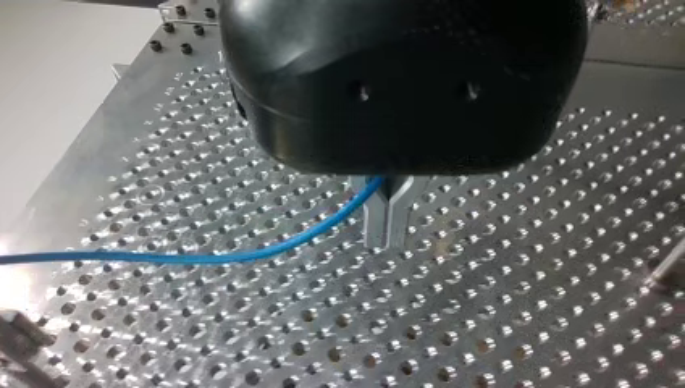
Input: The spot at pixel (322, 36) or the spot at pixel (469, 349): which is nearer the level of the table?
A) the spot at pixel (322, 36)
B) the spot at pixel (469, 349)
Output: B
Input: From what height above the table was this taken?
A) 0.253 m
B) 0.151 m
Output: A
